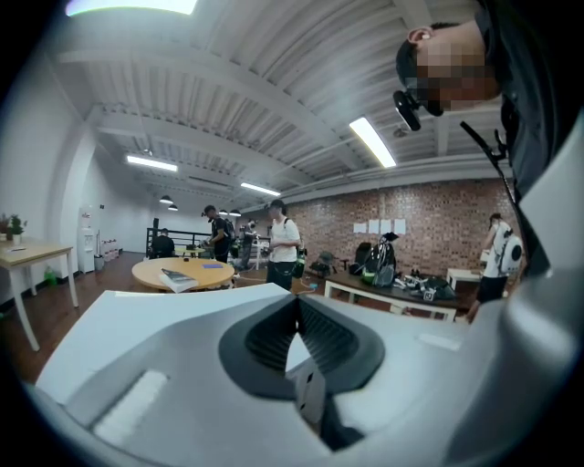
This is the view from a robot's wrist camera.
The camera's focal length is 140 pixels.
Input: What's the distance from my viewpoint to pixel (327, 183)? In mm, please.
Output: Looks like 3127 mm.
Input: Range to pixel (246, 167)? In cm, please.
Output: Looks like 322.4 cm.
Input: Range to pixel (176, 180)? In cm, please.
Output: It's roughly 341.0 cm from the lens.
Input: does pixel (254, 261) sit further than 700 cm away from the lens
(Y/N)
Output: N
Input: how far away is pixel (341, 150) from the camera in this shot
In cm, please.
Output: It's about 201.4 cm away.
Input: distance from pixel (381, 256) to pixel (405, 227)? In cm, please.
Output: That's roughly 171.5 cm.
